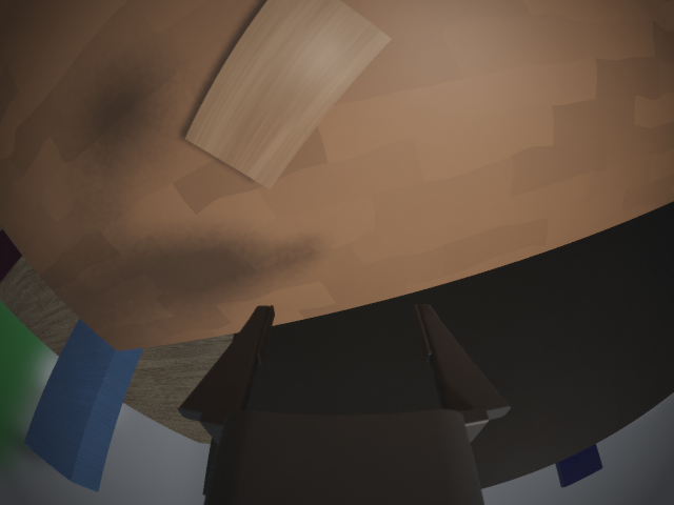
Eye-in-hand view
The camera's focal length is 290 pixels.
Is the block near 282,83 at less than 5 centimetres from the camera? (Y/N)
N
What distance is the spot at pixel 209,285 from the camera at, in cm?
26.8 centimetres
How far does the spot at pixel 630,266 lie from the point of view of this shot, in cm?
43.2 centimetres
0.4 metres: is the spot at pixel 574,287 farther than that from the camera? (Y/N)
Y
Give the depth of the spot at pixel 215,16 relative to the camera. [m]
0.124 metres
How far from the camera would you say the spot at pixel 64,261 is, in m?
0.247 metres
